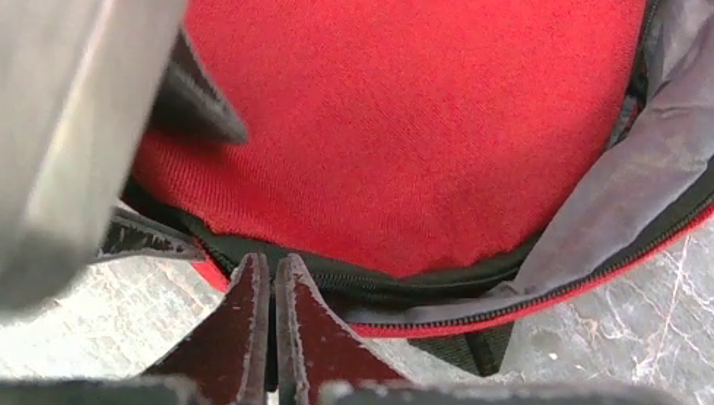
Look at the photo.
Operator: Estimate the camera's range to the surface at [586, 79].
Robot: 258 mm or so.
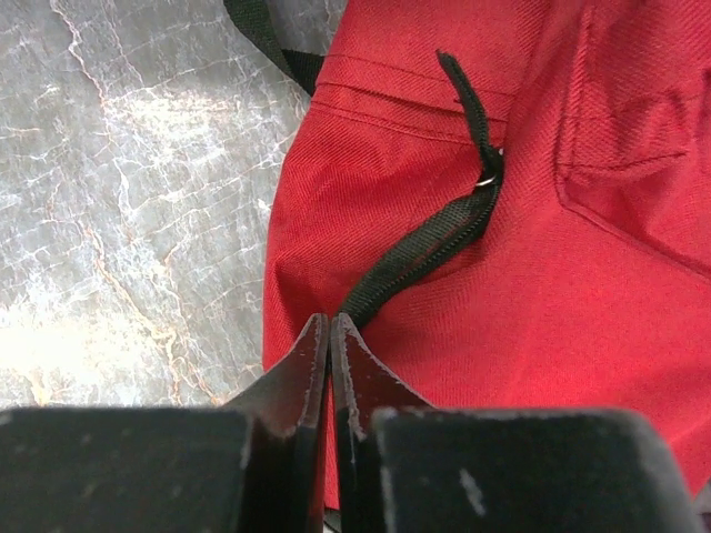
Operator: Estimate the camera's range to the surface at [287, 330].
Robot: 194 mm or so.
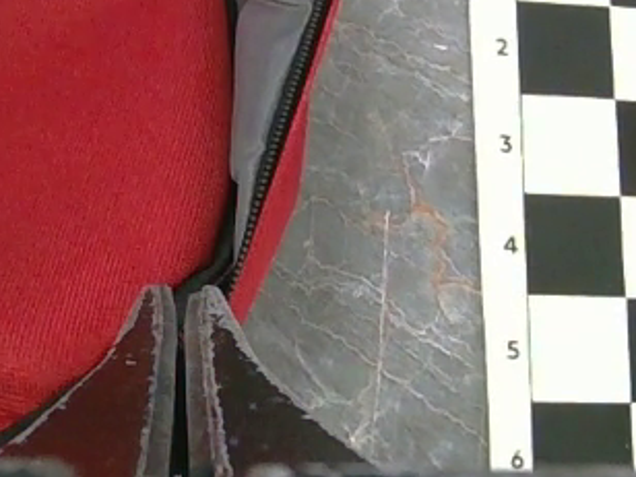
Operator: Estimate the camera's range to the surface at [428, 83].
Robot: 335 mm or so.
